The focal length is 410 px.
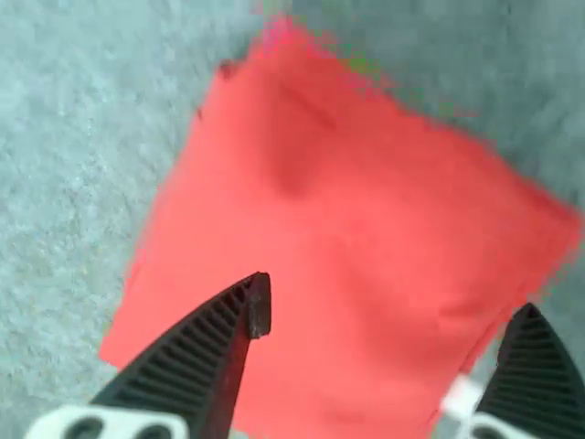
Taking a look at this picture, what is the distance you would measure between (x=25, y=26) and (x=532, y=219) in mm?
224

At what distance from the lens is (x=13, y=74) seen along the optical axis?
0.579 feet

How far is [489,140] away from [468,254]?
0.05 metres

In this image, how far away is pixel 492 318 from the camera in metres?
0.18

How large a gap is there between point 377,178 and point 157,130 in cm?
9.6

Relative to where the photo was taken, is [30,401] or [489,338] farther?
[30,401]

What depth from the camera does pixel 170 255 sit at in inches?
7.53

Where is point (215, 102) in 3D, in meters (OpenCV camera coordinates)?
(-0.036, -0.048, 0.170)

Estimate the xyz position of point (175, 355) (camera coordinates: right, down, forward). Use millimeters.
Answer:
(-28, 30, 93)

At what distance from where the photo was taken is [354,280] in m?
0.18

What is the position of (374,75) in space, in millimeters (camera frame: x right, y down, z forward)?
(28, -56, 161)

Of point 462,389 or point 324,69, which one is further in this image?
point 462,389

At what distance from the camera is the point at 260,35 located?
16.2 cm

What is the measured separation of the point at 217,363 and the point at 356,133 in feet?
0.36

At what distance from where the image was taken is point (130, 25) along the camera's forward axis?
0.17 metres

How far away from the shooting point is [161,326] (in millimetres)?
202

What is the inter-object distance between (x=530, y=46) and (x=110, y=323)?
220 millimetres

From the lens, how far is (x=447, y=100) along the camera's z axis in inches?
6.33

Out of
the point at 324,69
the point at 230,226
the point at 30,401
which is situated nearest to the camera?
the point at 324,69

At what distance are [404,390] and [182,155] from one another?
15.0 cm

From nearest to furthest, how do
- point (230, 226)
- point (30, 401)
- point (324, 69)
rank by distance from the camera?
point (324, 69) → point (230, 226) → point (30, 401)

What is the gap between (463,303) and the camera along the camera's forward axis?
17.9 cm
